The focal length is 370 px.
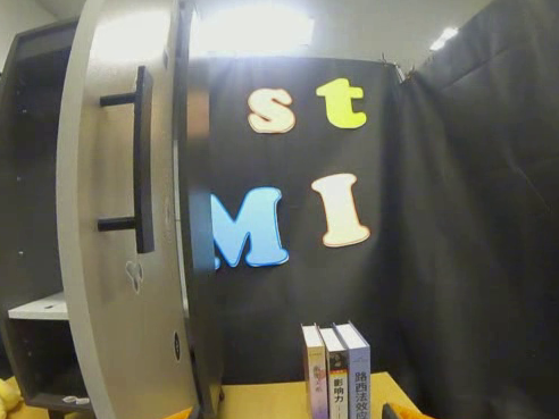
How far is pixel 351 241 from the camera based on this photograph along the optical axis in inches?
46.71

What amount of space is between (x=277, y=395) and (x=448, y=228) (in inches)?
29.35

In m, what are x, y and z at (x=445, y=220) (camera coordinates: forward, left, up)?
(1.068, -0.521, -0.031)

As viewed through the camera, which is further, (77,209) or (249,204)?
(249,204)

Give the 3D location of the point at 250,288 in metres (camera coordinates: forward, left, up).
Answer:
(1.133, 0.093, -0.284)

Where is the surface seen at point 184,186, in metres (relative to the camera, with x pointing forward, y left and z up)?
(0.540, 0.143, 0.041)

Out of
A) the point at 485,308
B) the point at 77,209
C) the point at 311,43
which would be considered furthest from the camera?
the point at 311,43

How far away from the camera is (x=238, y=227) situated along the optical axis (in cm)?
118.4

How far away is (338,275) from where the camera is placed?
1.153 metres

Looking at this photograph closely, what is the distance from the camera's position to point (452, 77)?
101.5 cm

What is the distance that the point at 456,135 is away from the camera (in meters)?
1.021

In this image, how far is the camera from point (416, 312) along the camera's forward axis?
3.550ft

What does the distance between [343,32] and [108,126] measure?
283.6cm

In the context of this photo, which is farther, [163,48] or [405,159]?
[405,159]

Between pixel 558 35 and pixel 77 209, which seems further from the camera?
pixel 558 35

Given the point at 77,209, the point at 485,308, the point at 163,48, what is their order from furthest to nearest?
the point at 485,308 → the point at 163,48 → the point at 77,209

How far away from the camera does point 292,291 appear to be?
1.135 m

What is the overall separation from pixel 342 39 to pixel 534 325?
274.0 cm

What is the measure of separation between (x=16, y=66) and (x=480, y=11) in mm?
1217

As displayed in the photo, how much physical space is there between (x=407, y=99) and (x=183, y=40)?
3.310 feet

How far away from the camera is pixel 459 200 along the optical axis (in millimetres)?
1004

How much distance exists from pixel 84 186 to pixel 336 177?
42.96 inches

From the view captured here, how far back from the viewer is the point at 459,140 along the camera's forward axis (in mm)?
1006
